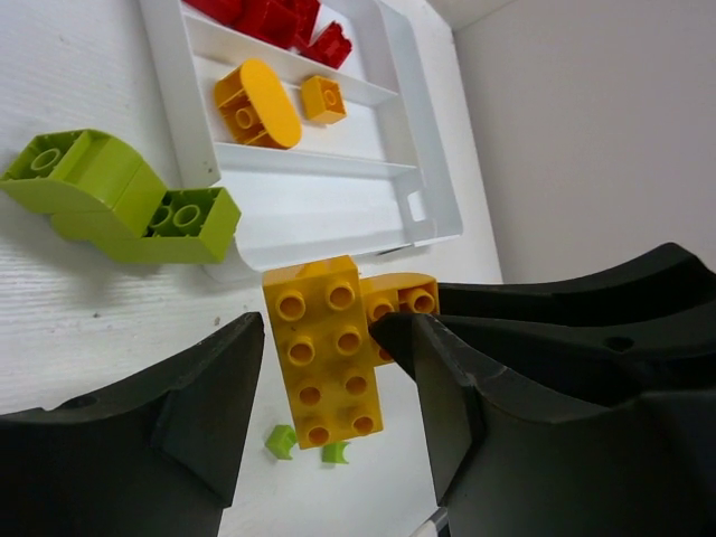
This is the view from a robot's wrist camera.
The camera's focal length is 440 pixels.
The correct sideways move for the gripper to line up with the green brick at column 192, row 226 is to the left.
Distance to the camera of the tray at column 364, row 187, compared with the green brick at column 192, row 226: farther.
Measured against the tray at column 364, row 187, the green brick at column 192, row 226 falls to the left in the image.
